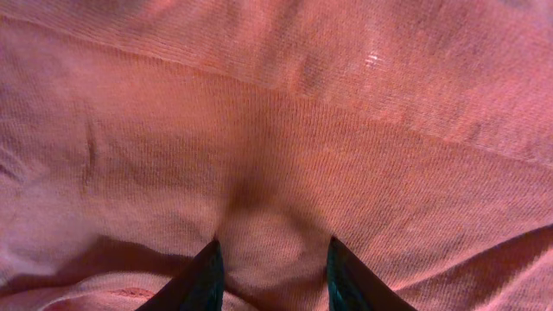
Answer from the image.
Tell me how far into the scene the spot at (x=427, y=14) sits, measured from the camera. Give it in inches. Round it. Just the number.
3
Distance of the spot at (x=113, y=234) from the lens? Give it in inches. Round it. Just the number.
4
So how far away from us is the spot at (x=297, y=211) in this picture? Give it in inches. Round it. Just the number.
4
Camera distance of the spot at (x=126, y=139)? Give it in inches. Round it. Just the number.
4
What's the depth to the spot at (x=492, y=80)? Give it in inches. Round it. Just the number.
3
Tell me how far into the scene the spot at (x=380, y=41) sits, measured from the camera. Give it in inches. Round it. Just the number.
3
